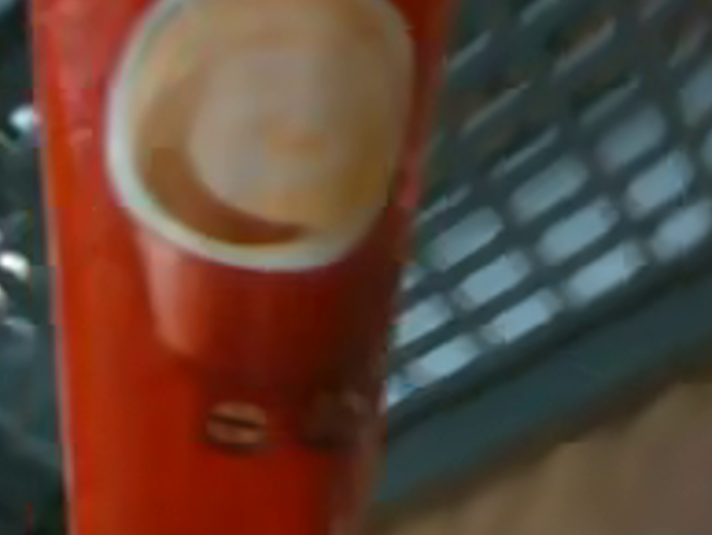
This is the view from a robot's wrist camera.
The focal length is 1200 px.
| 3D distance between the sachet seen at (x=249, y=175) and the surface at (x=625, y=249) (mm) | 426 |
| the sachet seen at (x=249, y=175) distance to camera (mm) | 66 |
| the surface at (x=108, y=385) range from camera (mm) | 70 |
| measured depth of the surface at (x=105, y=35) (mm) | 65 |
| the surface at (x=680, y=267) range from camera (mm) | 483 |
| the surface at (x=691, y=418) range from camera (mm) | 467 |
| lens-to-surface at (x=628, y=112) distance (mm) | 451 |
